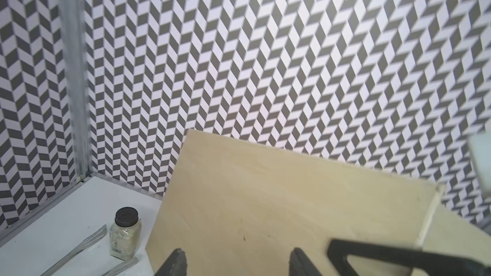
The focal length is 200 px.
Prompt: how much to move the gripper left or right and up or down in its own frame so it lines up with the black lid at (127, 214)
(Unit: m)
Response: left by 0.206 m, then down by 0.208 m

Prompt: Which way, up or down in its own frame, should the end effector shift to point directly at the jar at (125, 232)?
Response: down

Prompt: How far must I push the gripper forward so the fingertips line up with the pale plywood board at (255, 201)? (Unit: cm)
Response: 12.6 cm

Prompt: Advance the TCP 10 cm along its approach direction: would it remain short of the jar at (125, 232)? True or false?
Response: true

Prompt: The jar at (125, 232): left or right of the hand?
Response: left

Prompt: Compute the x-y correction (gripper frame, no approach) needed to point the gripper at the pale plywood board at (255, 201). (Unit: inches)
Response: right by 1.6 in, then down by 2.4 in

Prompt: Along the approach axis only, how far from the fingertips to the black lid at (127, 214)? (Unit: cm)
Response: 26.9 cm

